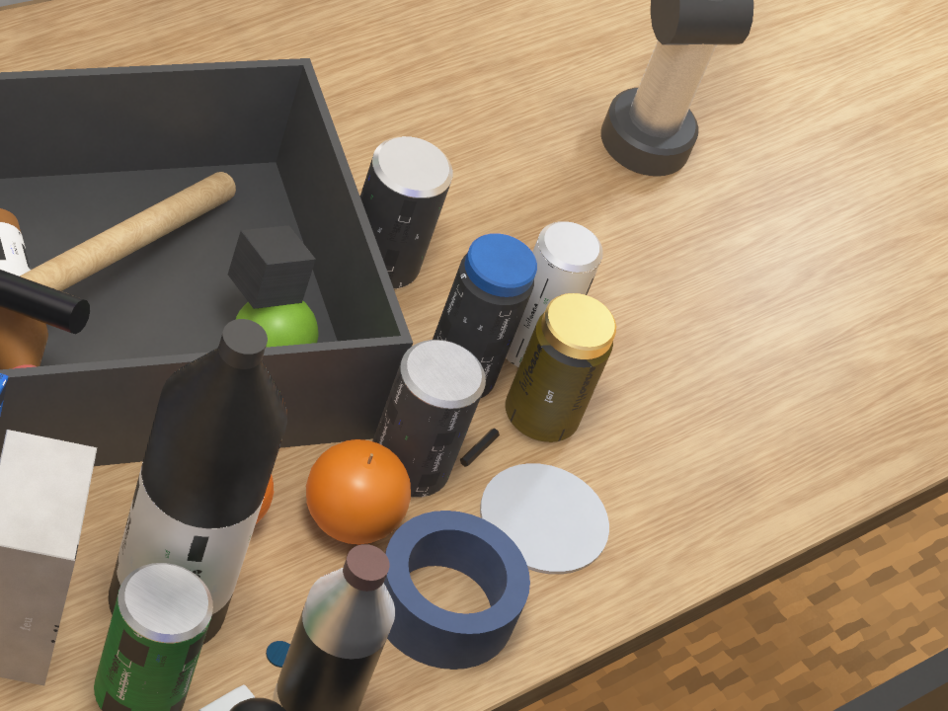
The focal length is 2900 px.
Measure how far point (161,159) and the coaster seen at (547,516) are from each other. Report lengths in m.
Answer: My estimate is 0.45 m.
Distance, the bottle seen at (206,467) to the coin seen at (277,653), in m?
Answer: About 0.24 m, straight-line.
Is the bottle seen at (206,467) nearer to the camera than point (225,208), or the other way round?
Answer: The bottle seen at (206,467).
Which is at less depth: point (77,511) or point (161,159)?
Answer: Point (77,511) is nearer the lens.
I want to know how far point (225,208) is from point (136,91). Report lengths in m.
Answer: ~0.13 m
